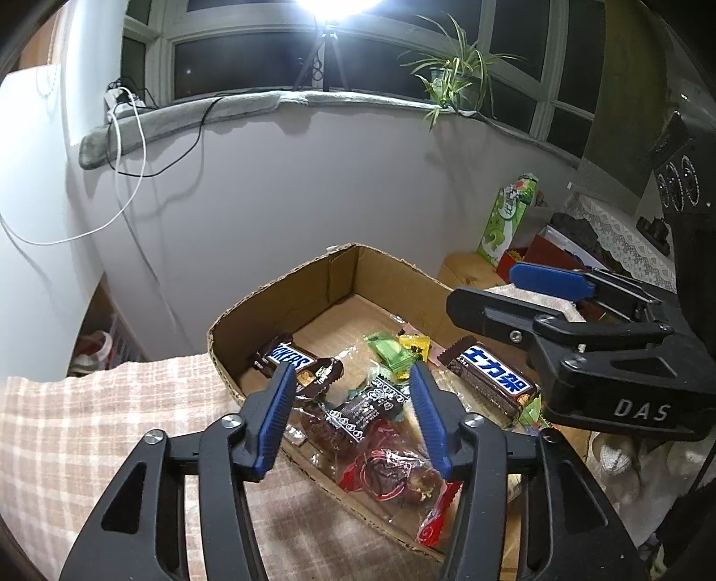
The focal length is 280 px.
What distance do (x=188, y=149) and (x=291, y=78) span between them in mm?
878

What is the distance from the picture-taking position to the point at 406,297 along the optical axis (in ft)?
0.82

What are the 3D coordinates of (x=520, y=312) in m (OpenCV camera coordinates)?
(0.064, 0.006, 0.092)

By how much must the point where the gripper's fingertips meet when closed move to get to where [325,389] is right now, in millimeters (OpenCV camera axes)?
(-17, 24, 38)

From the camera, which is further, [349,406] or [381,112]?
[381,112]

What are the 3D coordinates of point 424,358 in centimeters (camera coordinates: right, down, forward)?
(6.1, 5.2, 22.5)

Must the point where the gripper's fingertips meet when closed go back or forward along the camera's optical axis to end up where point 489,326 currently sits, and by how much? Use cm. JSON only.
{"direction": "back", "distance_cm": 3.5}

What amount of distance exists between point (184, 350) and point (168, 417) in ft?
2.14

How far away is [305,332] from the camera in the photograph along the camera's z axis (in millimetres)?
244

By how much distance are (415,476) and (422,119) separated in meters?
0.63

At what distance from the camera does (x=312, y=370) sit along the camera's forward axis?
0.558ft

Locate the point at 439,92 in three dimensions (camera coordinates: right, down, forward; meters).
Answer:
(0.169, -0.398, 0.406)

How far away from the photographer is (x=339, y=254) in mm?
242

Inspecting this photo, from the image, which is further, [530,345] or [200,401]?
[200,401]

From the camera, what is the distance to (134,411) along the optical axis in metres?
0.16

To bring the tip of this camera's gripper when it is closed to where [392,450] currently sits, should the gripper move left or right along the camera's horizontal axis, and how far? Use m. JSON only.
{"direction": "right", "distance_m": 0.023}

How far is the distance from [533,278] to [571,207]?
1.15m

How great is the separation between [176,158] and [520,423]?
2.036 feet

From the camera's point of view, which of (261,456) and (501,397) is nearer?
(261,456)

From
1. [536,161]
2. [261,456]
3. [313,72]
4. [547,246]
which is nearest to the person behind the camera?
[261,456]

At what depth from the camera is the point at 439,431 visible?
71 millimetres

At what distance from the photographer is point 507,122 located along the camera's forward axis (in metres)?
1.33

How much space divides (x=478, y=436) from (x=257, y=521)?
0.16 m

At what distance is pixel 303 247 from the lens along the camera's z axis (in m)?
0.63

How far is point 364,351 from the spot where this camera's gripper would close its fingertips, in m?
0.10

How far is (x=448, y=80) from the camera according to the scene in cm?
40.1

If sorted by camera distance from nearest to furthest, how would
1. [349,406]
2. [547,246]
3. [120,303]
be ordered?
[349,406], [120,303], [547,246]
